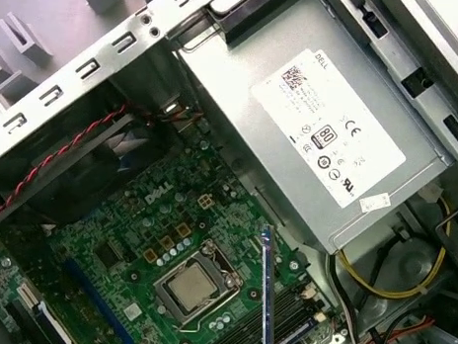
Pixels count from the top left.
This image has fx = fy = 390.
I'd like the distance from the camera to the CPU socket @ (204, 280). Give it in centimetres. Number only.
33.8
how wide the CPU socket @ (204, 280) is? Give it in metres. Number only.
0.046
